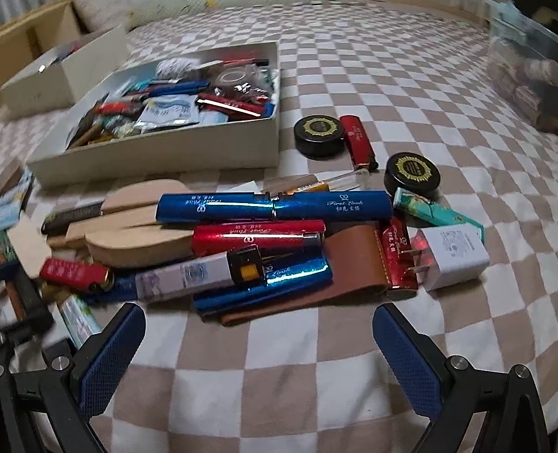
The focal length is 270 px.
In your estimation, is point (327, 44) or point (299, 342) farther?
point (327, 44)

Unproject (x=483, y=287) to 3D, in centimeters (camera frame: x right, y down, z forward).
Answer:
(14.0, 4.0, 14.0)

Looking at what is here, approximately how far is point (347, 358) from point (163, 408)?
10.3 centimetres

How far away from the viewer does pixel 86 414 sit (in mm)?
47

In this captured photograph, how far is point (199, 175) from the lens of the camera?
233 mm

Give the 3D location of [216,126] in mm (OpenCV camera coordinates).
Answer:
(-48, -79, 196)

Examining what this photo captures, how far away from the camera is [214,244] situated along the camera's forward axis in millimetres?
157

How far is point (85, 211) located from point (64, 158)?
85mm

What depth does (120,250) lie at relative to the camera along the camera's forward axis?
15.0cm

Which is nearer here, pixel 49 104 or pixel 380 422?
pixel 380 422

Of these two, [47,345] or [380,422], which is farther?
[47,345]

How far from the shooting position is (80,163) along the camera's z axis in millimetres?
218

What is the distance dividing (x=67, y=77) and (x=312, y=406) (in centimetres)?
65.7

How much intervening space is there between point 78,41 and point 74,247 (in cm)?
77.6

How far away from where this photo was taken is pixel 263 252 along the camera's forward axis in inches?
6.15

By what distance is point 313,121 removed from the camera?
244mm

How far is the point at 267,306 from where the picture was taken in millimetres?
149
